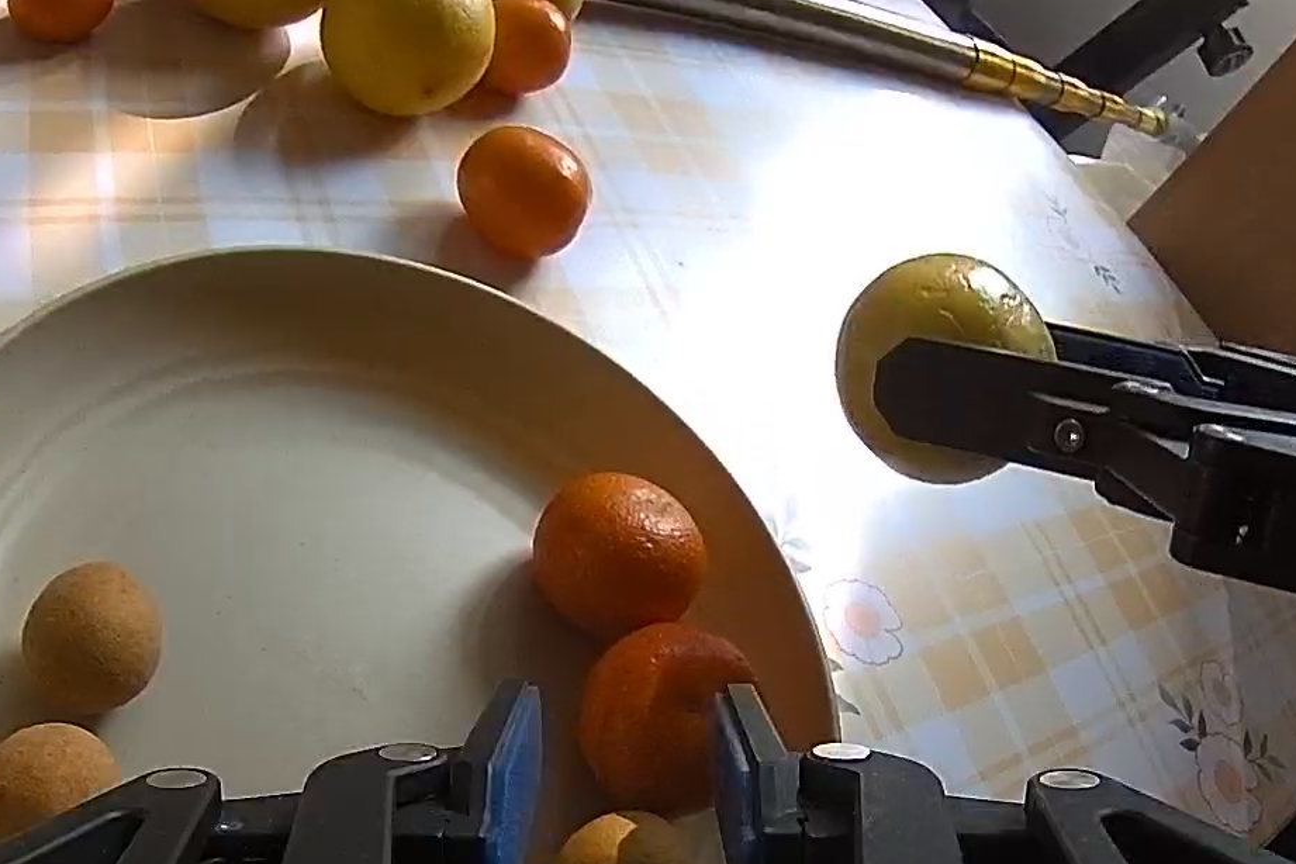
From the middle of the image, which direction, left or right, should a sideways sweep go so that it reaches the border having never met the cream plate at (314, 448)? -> right
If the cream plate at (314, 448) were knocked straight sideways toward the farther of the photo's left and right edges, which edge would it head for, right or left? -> right
